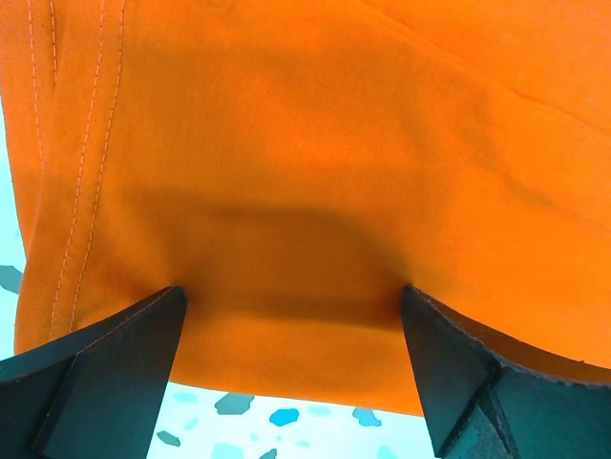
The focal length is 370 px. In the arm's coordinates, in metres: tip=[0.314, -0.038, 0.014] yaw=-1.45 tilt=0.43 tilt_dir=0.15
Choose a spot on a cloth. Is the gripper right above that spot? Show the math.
Cloth: pixel (289, 160)
Spot straight below the gripper: (291, 294)
Error right in the picture ~ 0.000 m
Error up in the picture ~ 0.053 m
Picture right, in the arm's axes = (cos(yaw), sin(yaw)) = (cos(-1.45), sin(-1.45)) = (0.121, -0.993)
Picture up, in the arm's axes = (-sin(yaw), cos(yaw)) = (0.993, 0.121)
Move = error right * picture right + error up * picture up = 0.000 * (0.121, -0.993) + 0.053 * (0.993, 0.121) = (0.053, 0.006) m
Target = tip + move = (0.314, -0.038) + (0.053, 0.006) = (0.367, -0.032) m
Length of the move = sqrt(0.053**2 + 0.006**2) = 0.053 m
Lined up (within 0.02 m)? 0.053 >= 0.02, so no
